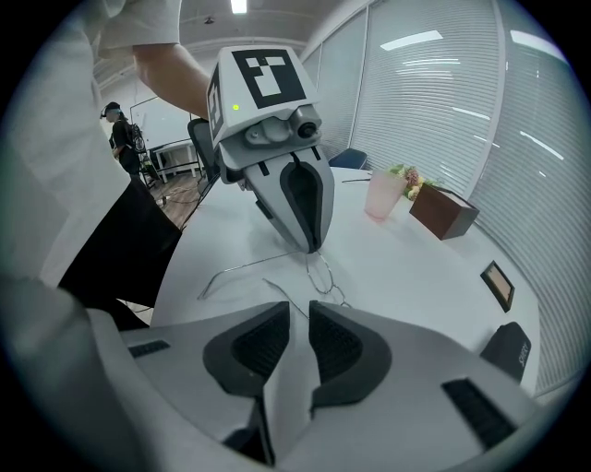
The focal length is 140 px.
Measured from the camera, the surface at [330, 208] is 15.0 centimetres away.
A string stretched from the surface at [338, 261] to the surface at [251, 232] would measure 14.6 centimetres.
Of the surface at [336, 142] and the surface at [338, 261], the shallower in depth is the surface at [338, 261].
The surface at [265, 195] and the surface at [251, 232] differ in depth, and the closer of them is the surface at [265, 195].
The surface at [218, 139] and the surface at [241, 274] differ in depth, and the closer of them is the surface at [218, 139].
